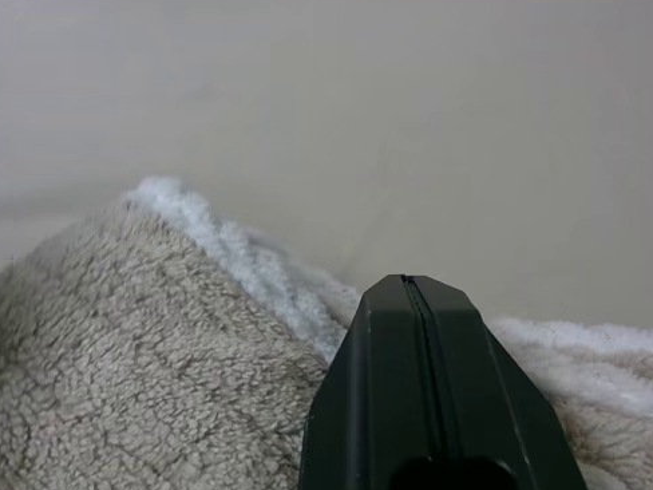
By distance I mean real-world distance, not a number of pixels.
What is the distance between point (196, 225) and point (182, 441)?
48 millimetres

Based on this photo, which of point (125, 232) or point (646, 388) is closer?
point (646, 388)

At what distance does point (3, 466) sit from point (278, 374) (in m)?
0.043

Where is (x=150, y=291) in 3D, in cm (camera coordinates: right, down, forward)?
(-3.2, 0.8, 9.8)

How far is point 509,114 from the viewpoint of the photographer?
0.687 ft

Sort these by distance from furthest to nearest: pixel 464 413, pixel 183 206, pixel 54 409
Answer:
pixel 183 206, pixel 54 409, pixel 464 413

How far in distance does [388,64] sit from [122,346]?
21.4 cm

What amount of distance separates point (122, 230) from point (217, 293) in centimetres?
2.8

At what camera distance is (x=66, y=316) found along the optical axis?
9.6cm

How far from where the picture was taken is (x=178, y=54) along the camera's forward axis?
31.5 cm

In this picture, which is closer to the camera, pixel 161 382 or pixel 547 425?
pixel 547 425

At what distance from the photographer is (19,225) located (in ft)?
0.599

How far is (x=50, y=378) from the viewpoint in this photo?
0.290ft

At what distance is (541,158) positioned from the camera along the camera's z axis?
0.599 ft

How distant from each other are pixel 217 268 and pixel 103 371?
26 millimetres

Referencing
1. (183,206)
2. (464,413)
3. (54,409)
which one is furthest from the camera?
(183,206)

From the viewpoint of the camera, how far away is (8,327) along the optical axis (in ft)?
0.313

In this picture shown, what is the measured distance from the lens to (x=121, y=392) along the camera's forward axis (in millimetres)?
85

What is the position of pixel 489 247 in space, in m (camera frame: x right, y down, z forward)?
(0.047, 0.001, 0.150)

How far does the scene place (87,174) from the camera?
212 mm

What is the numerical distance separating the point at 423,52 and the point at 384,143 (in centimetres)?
9.7

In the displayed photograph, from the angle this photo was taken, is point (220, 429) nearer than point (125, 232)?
Yes

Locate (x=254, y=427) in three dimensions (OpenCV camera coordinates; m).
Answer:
(-0.010, 0.026, 0.077)
